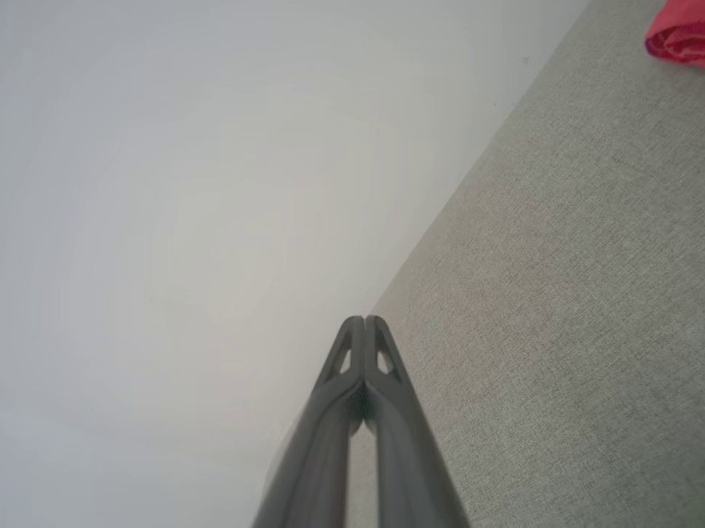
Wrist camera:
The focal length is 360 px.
distance from the surface at 375,148 to the surface at 639,367 ... 19.1 inches
distance from the surface at 624,75 to the surface at 283,163 ... 16.9 inches
distance from the surface at 280,320 to the surface at 452,387 ... 19.1 inches
